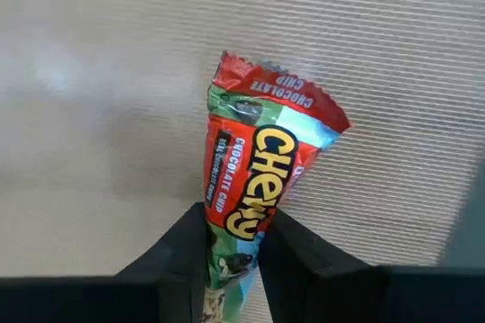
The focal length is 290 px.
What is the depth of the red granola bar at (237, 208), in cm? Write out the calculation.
Real size ≈ 6.7 cm
Opposite edges: (207, 282), (292, 74)
Size in the image = sqrt((292 - 207)^2 + (282 - 74)^2) = 225 px
Depth = focal length * real size / size in the image = 290 * 6.7 / 225 = 8.6 cm
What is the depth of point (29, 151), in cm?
12.9
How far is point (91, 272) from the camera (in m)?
0.145
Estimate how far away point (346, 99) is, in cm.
10.6
